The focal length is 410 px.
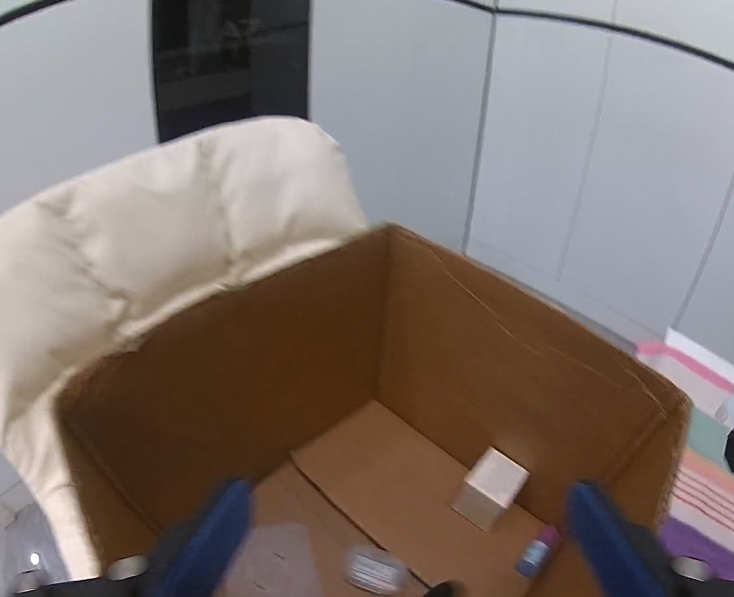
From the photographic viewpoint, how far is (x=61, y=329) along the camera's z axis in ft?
0.969

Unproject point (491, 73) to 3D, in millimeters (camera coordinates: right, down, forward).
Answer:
(418, -837, 1272)

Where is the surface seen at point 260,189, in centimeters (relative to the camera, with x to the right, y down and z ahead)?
(-12.4, -12.9, 45.3)

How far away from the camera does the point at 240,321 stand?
0.272m

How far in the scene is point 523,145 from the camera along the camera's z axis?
130.1 centimetres

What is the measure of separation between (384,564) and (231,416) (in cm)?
17.5

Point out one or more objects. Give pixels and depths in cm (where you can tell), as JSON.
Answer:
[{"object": "little blue bottle", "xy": [534, 550], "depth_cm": 28.6}, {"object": "small clear case", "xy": [376, 570]}, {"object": "small white carton", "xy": [492, 485], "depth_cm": 31.3}, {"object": "cream padded chair", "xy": [145, 231], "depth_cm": 37.7}, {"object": "clear flat lid", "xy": [273, 570]}, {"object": "open cardboard box", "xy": [200, 344], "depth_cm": 25.4}]

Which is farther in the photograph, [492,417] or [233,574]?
[492,417]

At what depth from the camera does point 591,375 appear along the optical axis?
25.1 centimetres

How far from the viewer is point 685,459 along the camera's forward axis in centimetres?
32.7

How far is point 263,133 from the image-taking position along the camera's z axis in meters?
0.460

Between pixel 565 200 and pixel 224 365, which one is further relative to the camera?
pixel 565 200

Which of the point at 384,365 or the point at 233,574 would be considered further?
the point at 384,365

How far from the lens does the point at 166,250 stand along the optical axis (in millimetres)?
394

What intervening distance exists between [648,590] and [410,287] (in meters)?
0.313

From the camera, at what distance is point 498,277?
28.6 cm

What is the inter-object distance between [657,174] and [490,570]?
47.50 inches

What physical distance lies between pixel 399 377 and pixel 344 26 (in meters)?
0.893
